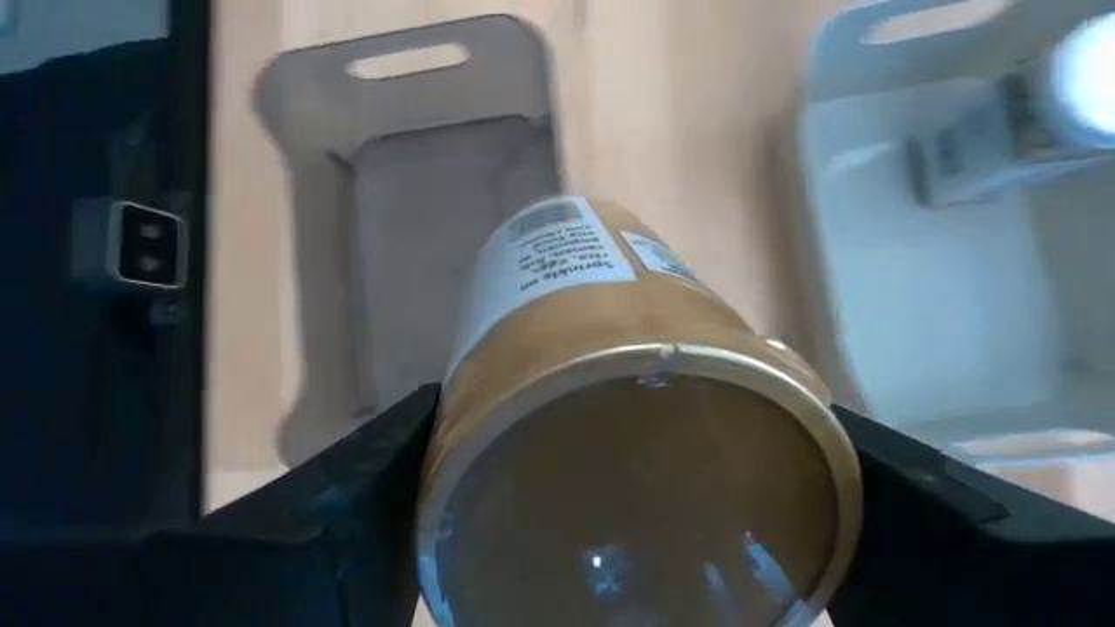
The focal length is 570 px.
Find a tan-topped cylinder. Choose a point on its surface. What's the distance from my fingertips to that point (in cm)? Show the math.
Where the fingertips would meet: pixel (611, 410), depth ≈ 10.9 cm
Tan-topped cylinder: pixel (640, 485), depth ≈ 6.9 cm
Forward = object depth - fingertip depth = 6.9 - 10.9 = -4.0 cm
Right of the fingertips ≈ 0.0 cm
Down from the fingertips ≈ 0.2 cm
Straight-line distance = √(forward² + right² + down²) = √((-4.0)² + 0.0² + 0.2²) = 4.0 cm
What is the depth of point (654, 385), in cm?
6.5
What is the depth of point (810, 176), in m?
0.305
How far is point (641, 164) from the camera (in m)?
0.319
